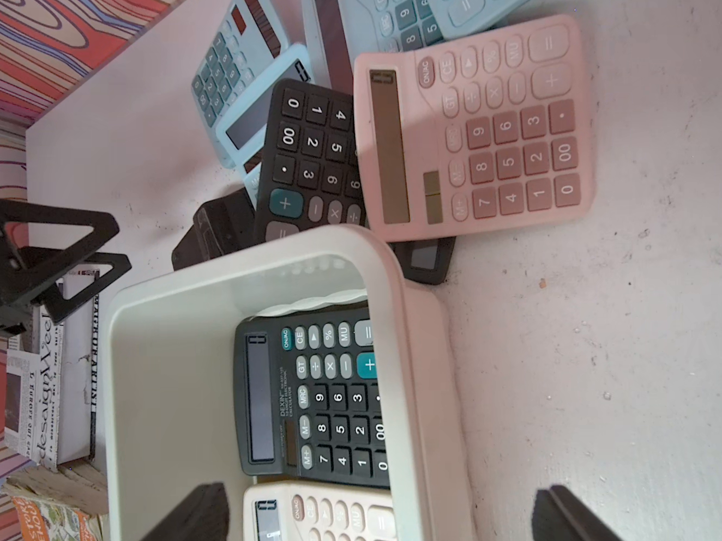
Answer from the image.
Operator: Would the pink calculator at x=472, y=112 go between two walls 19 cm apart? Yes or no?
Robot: Yes.
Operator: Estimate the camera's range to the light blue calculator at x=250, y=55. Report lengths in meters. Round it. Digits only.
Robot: 0.35
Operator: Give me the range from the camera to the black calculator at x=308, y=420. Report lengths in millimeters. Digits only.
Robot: 285
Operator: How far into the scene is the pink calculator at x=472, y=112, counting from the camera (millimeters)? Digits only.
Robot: 242
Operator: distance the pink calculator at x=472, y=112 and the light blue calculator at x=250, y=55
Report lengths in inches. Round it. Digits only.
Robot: 10
